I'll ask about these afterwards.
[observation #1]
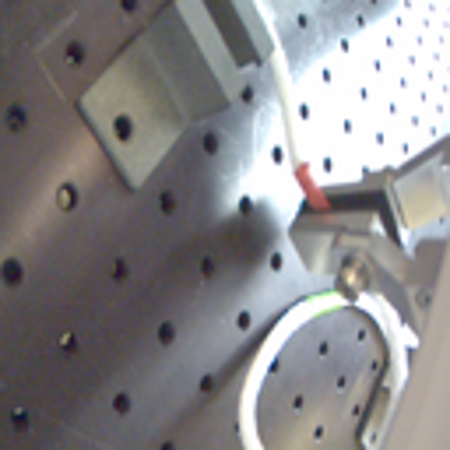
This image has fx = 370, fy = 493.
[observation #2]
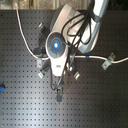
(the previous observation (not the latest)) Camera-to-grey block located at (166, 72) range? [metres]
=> 0.112 m
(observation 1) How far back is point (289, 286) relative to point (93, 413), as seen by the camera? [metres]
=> 0.050 m
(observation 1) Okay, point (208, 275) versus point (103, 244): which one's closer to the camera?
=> Point (103, 244)
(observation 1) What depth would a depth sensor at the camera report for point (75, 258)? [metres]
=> 0.103 m
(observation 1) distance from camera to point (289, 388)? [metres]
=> 0.158 m
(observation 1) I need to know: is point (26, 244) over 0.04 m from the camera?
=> Yes
